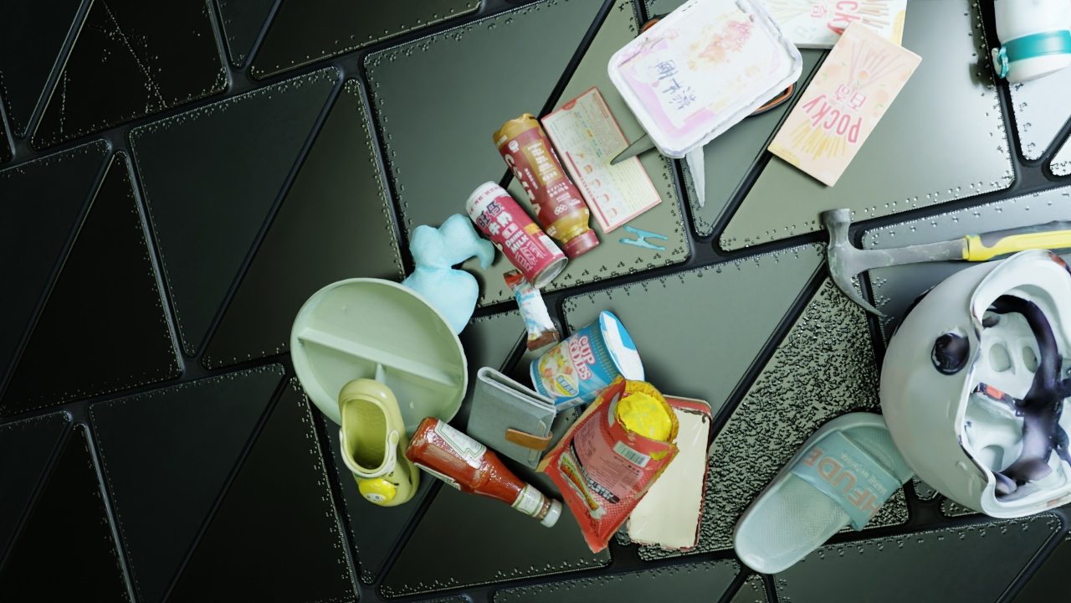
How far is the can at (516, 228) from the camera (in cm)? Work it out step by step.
Edge pixels: (474, 190), (555, 277)
Actual size parallel to the image plane: about 14.2 cm
Size in the image = sqrt((555 - 474)^2 + (277 - 190)^2) = 119 px
Focal length: about 770 px
Distance = focal length * actual size / size in the image = 770 * 14.2 / 119 = 91.9 cm
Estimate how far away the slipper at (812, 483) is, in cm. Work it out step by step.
Edge pixels: (883, 417), (744, 564)
Actual size parallel to the image plane: about 22.9 cm
Size in the image = sqrt((883 - 744)^2 + (564 - 417)^2) = 202 px
Distance = focal length * actual size / size in the image = 770 * 22.9 / 202 = 87.3 cm
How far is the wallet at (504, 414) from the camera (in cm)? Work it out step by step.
Edge pixels: (472, 398), (550, 439)
Actual size parallel to the image plane: about 10.5 cm
Size in the image = sqrt((550 - 472)^2 + (439 - 398)^2) = 88 px
Distance = focal length * actual size / size in the image = 770 * 10.5 / 88 = 91.9 cm
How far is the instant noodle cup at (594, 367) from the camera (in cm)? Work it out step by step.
Edge pixels: (532, 382), (633, 342)
Actual size parallel to the image plane: about 12.8 cm
Size in the image = sqrt((633 - 532)^2 + (382 - 342)^2) = 109 px
Distance = focal length * actual size / size in the image = 770 * 12.8 / 109 = 90.4 cm
